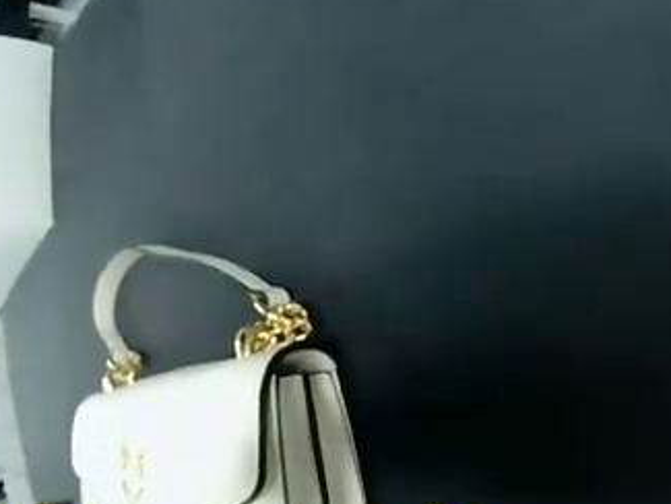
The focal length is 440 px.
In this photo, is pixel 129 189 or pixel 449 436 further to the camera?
pixel 129 189

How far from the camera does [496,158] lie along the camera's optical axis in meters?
0.16

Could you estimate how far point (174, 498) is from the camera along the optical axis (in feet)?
0.53

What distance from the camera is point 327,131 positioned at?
0.682ft

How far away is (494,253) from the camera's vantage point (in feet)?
0.52

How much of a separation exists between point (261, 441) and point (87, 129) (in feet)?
1.24

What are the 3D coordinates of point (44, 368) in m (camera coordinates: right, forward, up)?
(-0.340, 0.417, -0.124)

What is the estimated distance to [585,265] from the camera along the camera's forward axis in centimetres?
13.8

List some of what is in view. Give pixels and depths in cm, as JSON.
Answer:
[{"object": "bag", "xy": [219, 471], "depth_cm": 15.0}]

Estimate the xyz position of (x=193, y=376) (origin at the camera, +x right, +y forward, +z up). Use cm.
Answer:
(-6.2, 17.7, -5.4)

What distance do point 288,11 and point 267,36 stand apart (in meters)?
0.02

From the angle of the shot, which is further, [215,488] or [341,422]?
[341,422]

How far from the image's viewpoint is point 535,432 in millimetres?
138

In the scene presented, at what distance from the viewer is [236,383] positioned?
156 mm

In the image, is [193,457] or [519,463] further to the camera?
[193,457]

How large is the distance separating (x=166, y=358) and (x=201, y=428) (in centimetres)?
12.0

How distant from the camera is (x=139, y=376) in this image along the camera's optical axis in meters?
0.28
